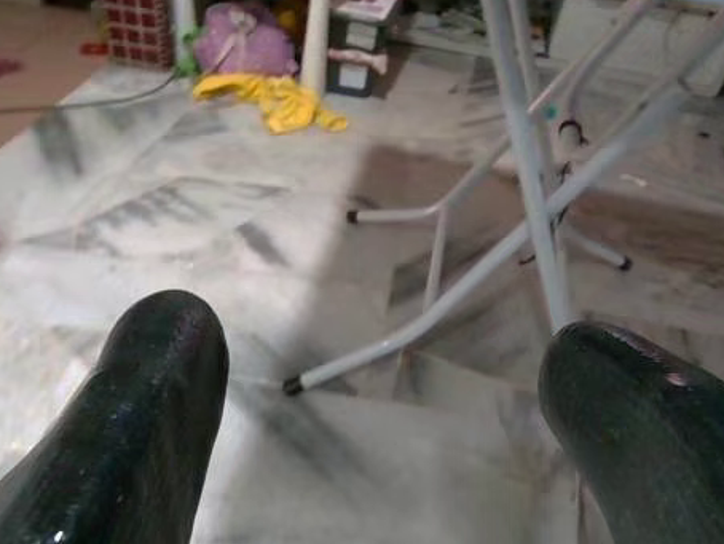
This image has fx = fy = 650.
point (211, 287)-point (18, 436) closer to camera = point (18, 436)
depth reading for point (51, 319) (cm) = 109.3
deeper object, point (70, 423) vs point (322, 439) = point (322, 439)
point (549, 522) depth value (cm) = 90.5
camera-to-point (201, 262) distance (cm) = 125.0
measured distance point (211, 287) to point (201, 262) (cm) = 7.7
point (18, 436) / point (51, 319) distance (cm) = 24.2
